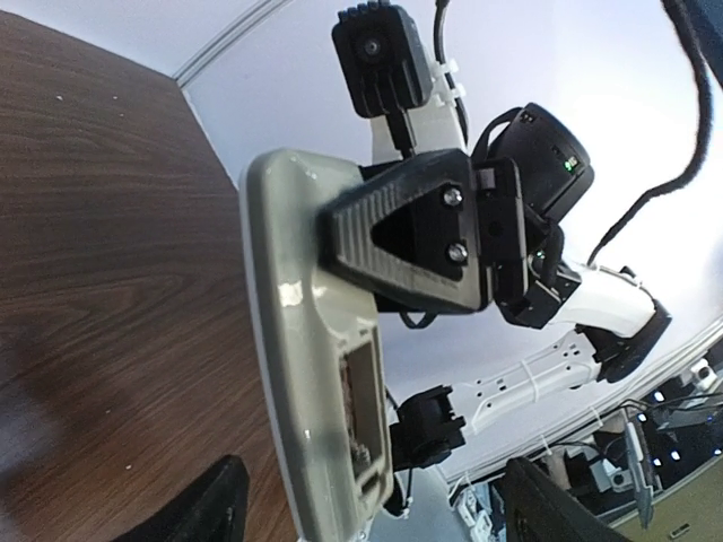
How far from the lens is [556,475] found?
1.116m

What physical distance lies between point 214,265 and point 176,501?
410mm

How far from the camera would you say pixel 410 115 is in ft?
0.531

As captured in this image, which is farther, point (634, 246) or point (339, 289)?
point (634, 246)

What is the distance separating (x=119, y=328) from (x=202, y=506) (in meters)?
0.263

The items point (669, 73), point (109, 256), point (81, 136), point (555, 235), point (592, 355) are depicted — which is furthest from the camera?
point (669, 73)

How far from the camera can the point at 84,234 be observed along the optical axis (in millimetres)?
273

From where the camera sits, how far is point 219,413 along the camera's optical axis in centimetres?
31.9

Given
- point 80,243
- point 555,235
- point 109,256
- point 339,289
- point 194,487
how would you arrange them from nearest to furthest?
1. point 194,487
2. point 339,289
3. point 555,235
4. point 80,243
5. point 109,256

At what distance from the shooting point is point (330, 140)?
0.653 meters

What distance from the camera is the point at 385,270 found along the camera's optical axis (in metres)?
0.107

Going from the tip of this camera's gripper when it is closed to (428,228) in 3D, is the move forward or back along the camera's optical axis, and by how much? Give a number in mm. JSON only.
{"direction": "forward", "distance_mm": 48}

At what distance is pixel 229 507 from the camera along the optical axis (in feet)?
0.264

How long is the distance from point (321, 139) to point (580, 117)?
0.468 meters

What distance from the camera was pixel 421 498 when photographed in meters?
0.561

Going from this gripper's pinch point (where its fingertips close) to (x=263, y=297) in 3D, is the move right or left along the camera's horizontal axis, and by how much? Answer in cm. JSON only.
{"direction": "left", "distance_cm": 2.8}

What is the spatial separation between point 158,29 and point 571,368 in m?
0.861

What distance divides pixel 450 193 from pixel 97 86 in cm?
51.8

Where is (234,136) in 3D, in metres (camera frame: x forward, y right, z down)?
(0.685, -0.272, -0.290)

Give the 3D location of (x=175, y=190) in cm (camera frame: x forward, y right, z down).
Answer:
(44.5, -25.7, -12.1)

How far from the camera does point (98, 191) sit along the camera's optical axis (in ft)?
1.023

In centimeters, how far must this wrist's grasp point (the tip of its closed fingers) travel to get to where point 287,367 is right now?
3.8

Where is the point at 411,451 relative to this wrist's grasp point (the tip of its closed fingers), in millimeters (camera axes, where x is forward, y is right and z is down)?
(341, 48, 154)

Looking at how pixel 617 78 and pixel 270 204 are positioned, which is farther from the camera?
pixel 617 78

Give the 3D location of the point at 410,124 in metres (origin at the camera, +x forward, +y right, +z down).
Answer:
(0.163, 0.018, -0.072)

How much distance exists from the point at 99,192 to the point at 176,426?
0.245 metres
